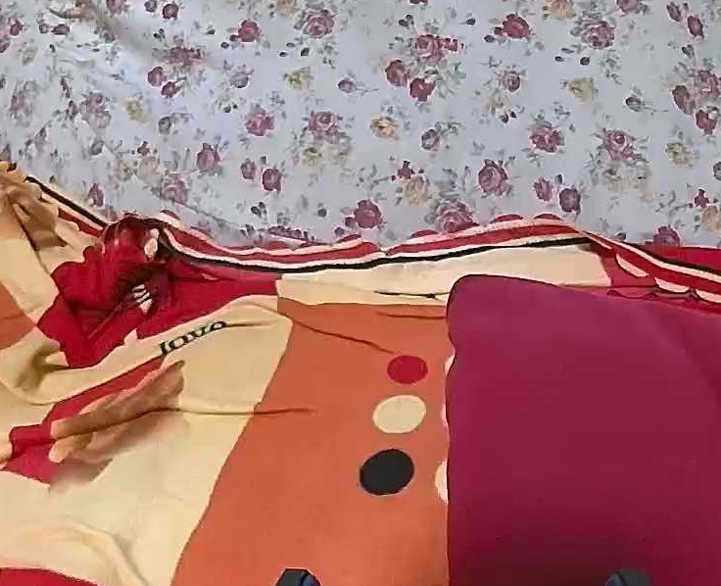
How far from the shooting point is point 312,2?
539mm

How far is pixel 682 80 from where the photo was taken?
18.30 inches

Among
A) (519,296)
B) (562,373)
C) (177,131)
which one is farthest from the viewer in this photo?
(177,131)

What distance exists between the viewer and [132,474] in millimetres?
302

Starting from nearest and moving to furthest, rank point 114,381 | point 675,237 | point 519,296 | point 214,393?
1. point 519,296
2. point 214,393
3. point 114,381
4. point 675,237

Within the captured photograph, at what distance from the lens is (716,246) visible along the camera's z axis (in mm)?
462

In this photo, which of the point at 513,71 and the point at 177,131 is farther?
the point at 177,131

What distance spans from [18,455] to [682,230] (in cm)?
54.2

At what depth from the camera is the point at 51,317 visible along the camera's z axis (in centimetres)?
46.1

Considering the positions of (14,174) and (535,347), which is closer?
(535,347)

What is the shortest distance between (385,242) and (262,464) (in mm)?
265

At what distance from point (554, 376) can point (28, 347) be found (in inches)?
15.58

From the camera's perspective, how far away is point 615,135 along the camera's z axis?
18.90 inches

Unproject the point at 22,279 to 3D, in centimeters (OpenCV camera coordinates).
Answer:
(-29.5, -2.7, 46.8)

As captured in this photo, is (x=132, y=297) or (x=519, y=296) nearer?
(x=519, y=296)

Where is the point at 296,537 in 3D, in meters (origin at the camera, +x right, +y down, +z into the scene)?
(-0.032, 0.109, 0.258)

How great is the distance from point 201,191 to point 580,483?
45.6cm

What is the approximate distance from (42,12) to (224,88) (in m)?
0.300

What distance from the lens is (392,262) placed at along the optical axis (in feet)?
1.630

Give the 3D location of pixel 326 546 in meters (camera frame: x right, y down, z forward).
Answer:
(-0.017, 0.111, 0.251)

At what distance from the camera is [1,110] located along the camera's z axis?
2.006 ft

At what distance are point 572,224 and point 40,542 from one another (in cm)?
44.6

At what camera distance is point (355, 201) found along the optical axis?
0.524 meters
